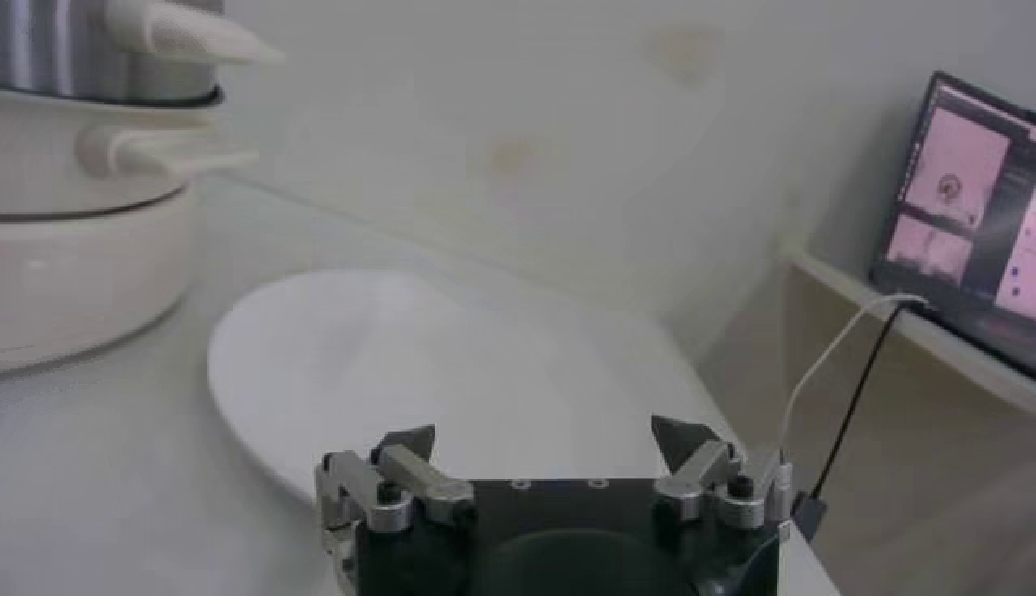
Q: distance between the handle seen at (178, 154) and the white plate seen at (353, 355) in centimeters? No need to be exact. Leave out the unit.

18

Where along the depth axis is the handle seen at (178, 154), counting from the camera in centimeters? No need to be exact. Leave out the unit.

27

What does the handle seen at (178, 154) measure lengthwise in centimeters? No need to be exact. Leave out the unit.

9

What's the distance to the white plate seen at (353, 355) from the camera position in centimeters? No need to be exact. Leave out the unit.

40

